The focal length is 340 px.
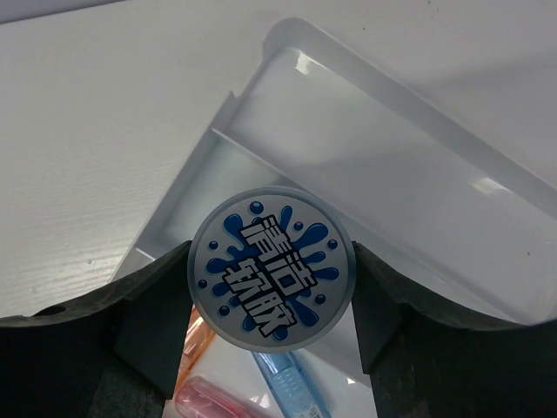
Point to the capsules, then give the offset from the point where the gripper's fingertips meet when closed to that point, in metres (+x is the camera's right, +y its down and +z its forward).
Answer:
(210, 396), offset (-0.044, 0.106, 0.074)

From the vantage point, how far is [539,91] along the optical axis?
9.29 inches

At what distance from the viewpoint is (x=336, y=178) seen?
22.7 cm

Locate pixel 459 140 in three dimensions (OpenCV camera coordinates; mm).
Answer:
(113, -43, 222)

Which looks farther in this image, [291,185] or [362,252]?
[291,185]

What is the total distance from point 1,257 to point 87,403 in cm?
20.8

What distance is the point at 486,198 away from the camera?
0.763ft

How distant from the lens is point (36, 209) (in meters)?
0.22

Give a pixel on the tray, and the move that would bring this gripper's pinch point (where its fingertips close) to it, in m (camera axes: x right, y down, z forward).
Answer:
[418,174], offset (0.095, -0.041, 0.081)

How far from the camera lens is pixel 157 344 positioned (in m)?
0.10

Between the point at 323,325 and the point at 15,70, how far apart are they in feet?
0.81

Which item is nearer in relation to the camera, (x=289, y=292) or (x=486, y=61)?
(x=289, y=292)

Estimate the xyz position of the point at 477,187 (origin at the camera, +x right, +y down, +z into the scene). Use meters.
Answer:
(0.131, -0.013, 0.232)

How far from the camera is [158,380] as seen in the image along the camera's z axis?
0.329ft

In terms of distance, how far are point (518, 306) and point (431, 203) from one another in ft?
0.31

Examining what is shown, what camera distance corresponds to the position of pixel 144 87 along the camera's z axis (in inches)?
8.71

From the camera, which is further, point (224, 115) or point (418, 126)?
point (418, 126)

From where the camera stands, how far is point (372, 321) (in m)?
0.10

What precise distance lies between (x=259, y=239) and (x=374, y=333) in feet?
0.16
